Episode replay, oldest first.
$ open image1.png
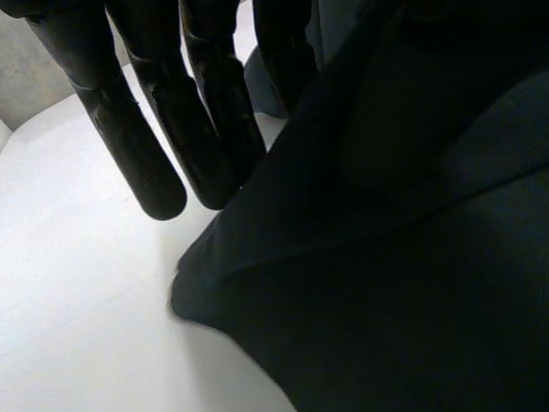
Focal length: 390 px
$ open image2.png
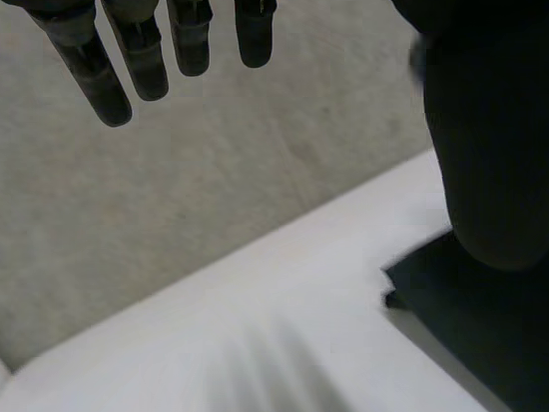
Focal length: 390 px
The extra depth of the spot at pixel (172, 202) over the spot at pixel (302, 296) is 19.9 cm.
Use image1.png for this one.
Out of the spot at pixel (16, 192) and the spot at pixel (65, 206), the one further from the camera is the spot at pixel (16, 192).
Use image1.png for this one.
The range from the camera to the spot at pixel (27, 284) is 26.5 cm.
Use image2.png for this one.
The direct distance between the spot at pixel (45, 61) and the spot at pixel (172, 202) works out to 28.1 cm.
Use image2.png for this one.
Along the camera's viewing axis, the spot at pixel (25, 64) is 57.2 cm out.
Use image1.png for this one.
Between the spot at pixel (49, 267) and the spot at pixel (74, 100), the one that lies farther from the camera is the spot at pixel (74, 100).
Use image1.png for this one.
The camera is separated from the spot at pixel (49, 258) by 28.0 cm.
